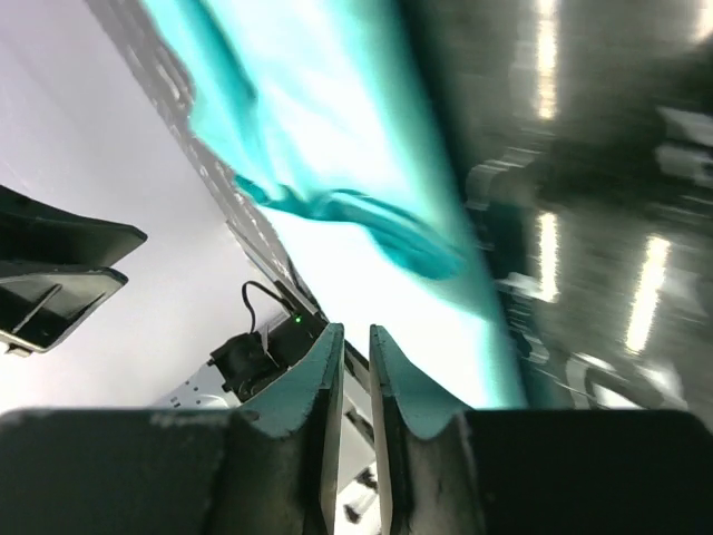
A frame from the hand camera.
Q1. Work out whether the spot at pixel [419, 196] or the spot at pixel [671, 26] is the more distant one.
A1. The spot at pixel [419, 196].

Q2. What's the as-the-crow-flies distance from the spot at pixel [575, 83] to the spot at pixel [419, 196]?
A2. ~6.4 centimetres.

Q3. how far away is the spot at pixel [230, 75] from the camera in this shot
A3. ~19.4 centimetres.

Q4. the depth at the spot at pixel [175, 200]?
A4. ~74.8 centimetres.

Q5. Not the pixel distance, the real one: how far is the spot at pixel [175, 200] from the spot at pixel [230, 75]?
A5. ~61.3 centimetres.

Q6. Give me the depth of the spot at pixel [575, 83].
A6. ~7.9 centimetres.

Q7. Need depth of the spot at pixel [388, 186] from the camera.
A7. ~15.1 centimetres.

